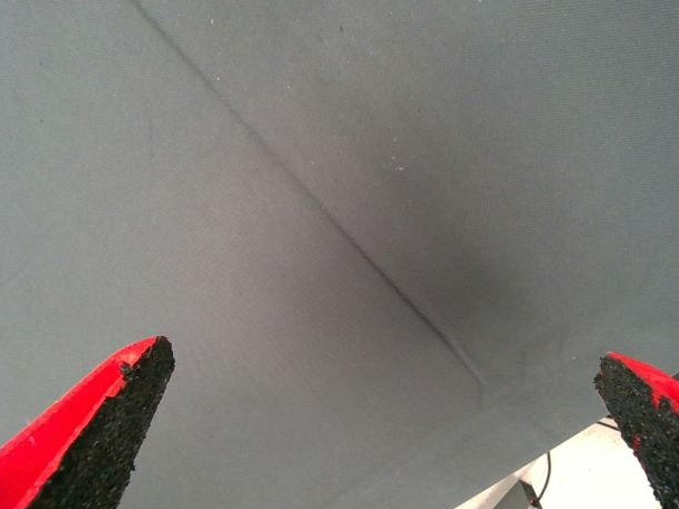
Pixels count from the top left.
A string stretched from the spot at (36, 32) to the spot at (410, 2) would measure 174 mm.
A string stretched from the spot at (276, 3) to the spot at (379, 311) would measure 158 mm.
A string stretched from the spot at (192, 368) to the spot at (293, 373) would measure 58 mm.
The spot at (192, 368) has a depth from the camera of 251 mm.
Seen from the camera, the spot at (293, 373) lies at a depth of 249 mm.
